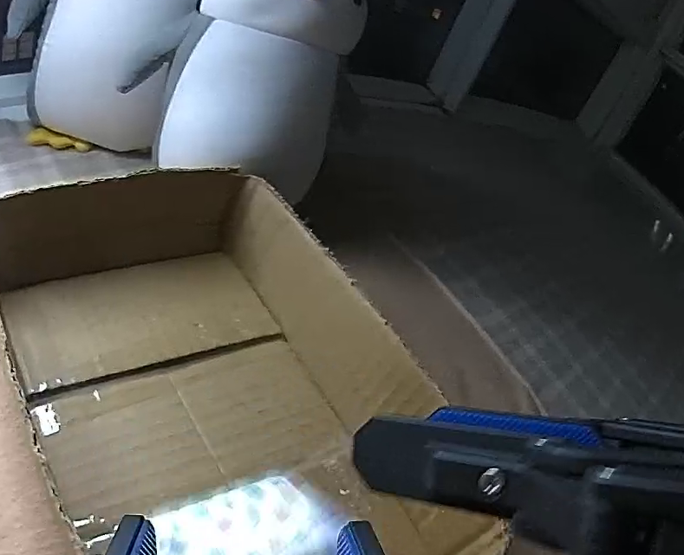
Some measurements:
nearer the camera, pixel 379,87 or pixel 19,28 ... Pixel 19,28.
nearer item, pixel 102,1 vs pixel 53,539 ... Pixel 53,539.
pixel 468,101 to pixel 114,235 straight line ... 31.6 inches.
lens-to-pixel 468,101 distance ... 36.9 inches.
